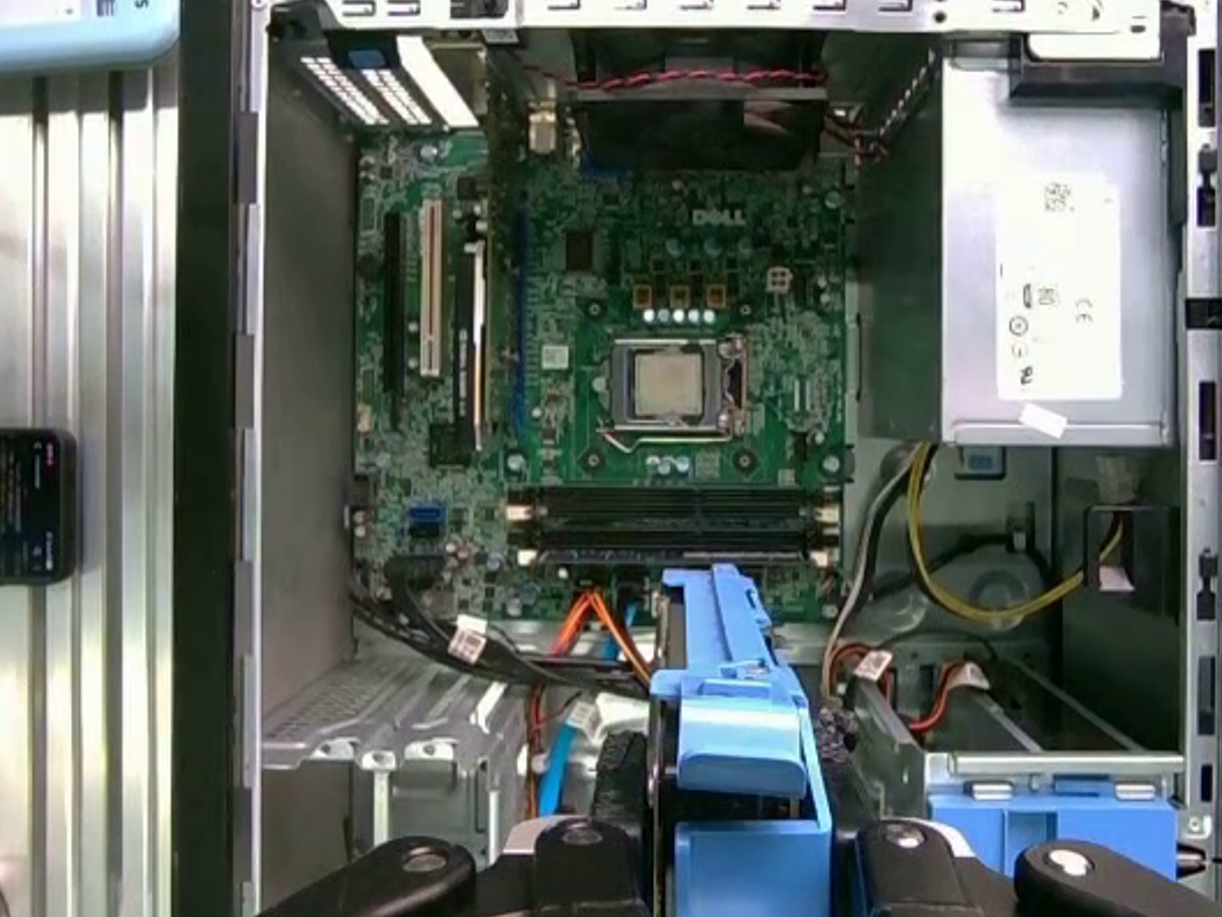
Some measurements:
Q: If you cut the picture in two and binned the half without the phone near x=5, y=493, which half, left or right, did you bin?
A: right
Q: Is the phone closer to the left or right edge of the photo?
A: left
